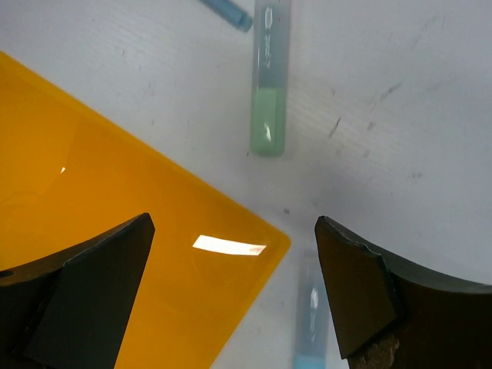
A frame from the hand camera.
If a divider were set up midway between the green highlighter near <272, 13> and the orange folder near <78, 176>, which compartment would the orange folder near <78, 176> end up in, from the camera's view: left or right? left
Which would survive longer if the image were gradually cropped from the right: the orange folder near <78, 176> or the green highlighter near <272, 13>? the orange folder
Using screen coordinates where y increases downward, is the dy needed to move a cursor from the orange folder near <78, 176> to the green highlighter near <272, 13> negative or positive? negative
